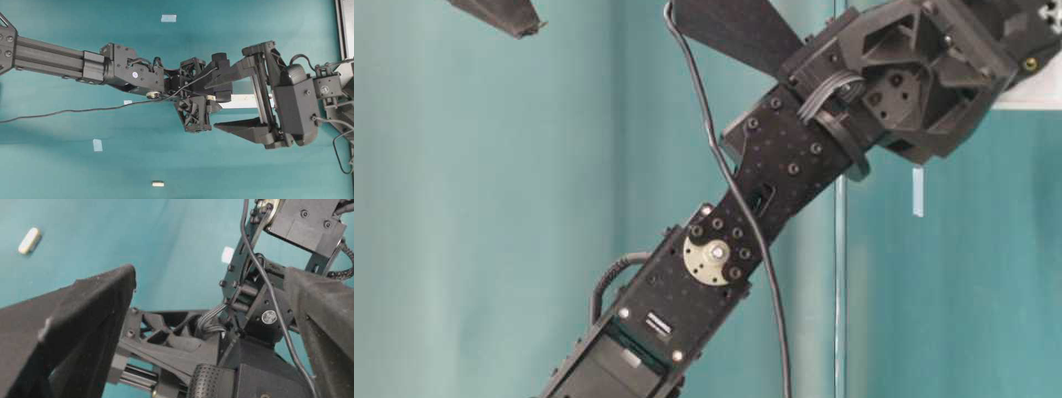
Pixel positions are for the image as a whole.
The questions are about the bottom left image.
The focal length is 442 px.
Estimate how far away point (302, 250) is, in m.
0.490
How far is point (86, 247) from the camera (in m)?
0.414
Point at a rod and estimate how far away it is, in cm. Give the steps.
Position in the image: (29, 239)
Opposite edges: (21, 254), (39, 228)
Apparent span = sqrt((39 - 21)**2 + (254 - 228)**2) = 32 px
True span ~ 2.9 cm
Depth = focal length * true span / apparent span = 442 * 2.9 / 32 = 40.1 cm
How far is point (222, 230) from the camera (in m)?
0.468
